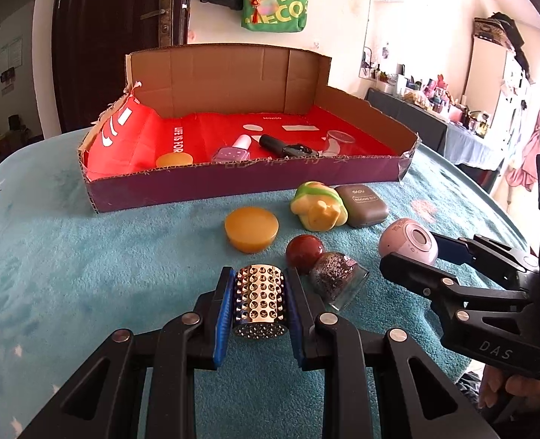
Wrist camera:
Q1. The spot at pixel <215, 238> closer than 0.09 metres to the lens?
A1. No.

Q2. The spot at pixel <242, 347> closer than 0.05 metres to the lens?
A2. No.

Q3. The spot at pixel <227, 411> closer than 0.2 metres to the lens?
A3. Yes.

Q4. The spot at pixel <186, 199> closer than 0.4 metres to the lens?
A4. Yes.

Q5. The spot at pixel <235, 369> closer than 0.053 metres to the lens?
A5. No.

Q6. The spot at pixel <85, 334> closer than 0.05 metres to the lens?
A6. No.

